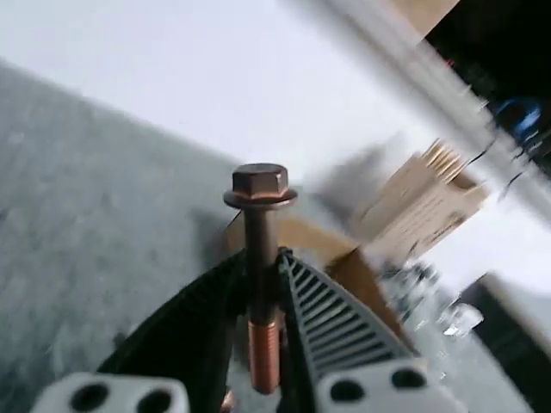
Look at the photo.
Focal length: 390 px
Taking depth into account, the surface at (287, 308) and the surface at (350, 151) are 543 mm apart.
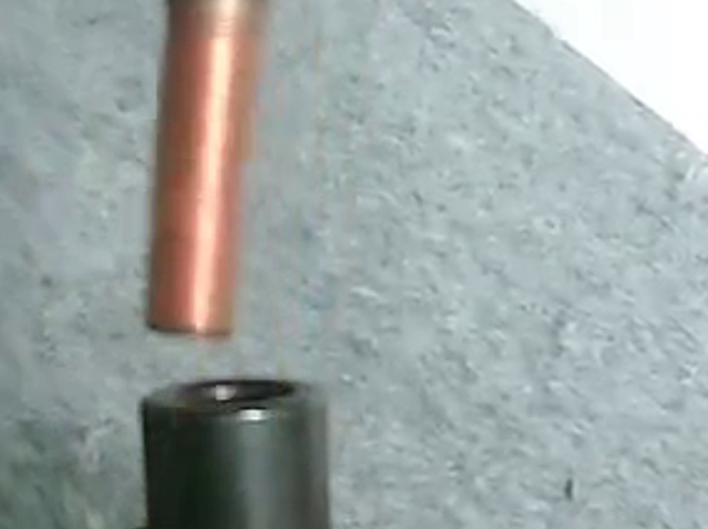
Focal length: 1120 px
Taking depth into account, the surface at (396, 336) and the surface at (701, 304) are 132 mm apart.
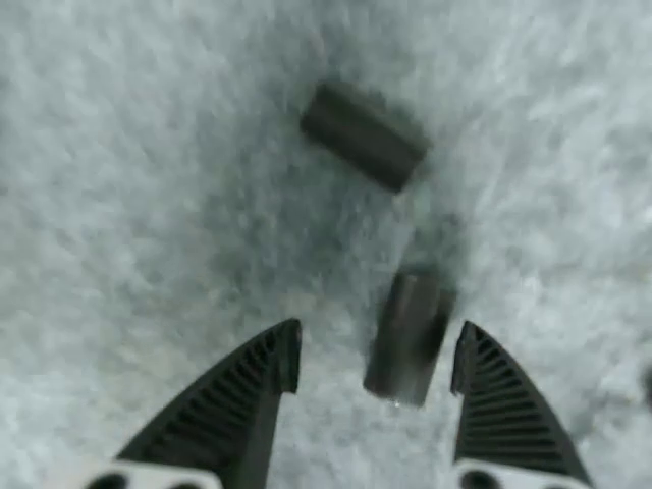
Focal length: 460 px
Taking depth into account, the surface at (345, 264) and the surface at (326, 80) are 55 mm apart.
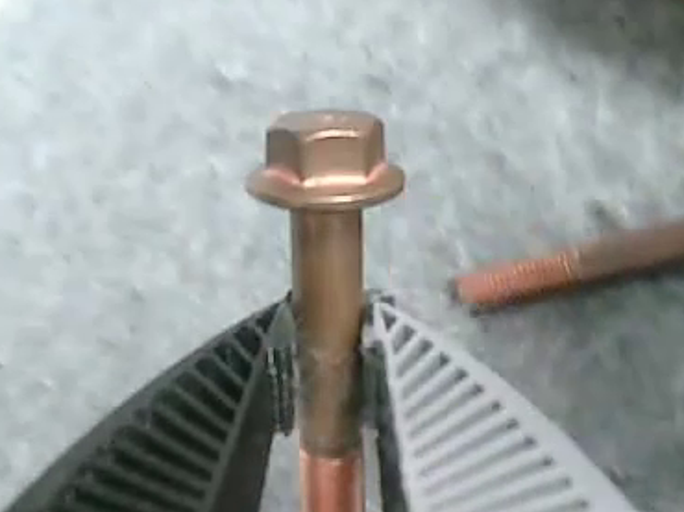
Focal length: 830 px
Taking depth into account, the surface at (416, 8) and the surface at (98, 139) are 131 mm apart.
